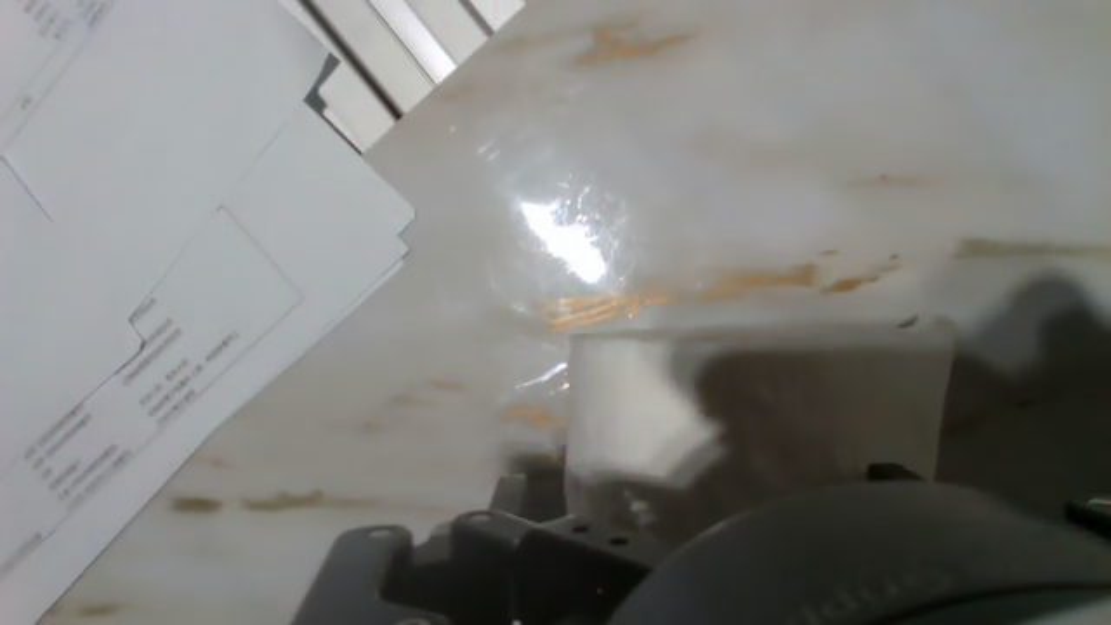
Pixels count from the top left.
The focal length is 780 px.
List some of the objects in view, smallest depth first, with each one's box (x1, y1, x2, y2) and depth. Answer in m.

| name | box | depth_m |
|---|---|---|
| white printed paper | [0, 0, 326, 432] | 0.299 |
| white printed paper | [0, 210, 300, 583] | 0.299 |

